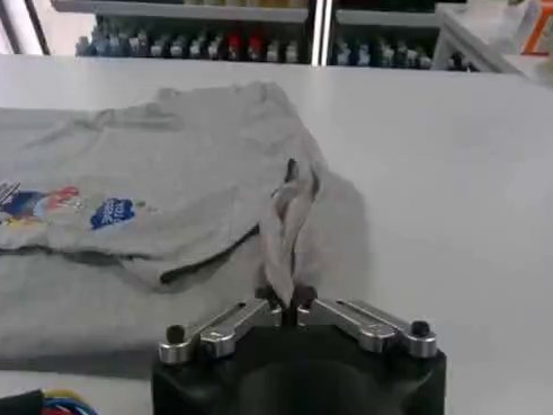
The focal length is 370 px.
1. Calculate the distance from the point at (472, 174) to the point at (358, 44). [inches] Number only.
47.9
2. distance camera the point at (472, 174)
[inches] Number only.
15.8
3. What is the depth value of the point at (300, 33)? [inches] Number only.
57.3
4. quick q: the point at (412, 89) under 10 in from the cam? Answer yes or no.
no
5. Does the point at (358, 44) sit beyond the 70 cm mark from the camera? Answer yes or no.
yes
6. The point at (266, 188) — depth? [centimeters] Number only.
35.8
